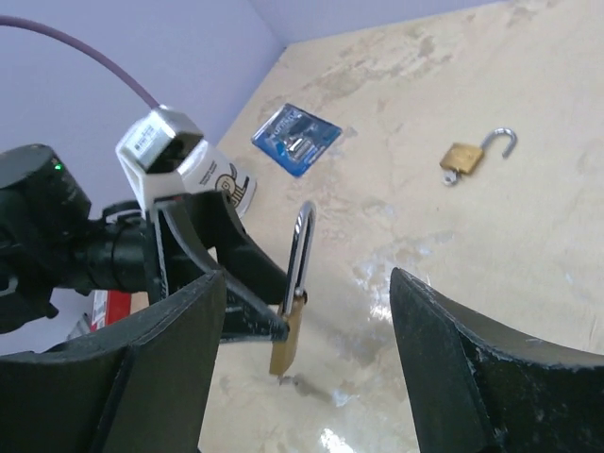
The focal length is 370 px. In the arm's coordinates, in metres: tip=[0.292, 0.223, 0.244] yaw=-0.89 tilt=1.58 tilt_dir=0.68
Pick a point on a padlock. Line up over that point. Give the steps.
Padlock: pixel (290, 310)
Going straight down, the gripper lands at: (465, 408)
Gap right in the image: about -0.077 m
Gap up in the image: about 0.048 m
Image right, in the arm's axes = (cos(yaw), sin(yaw)) = (cos(-0.89), sin(-0.89)) = (0.629, -0.777)
Image up, in the arm's axes = (-sin(yaw), cos(yaw)) = (0.777, 0.629)
Move = gap right * image right + gap up * image up = -0.077 * (0.629, -0.777) + 0.048 * (0.777, 0.629) = (-0.011, 0.090) m
Target = tip + move = (0.292, 0.223) + (-0.011, 0.090) = (0.281, 0.313) m
Distance to move = sqrt((-0.011)^2 + 0.090^2) = 0.091 m
Already lined up (within 0.02 m)? 0.091 >= 0.02, so no
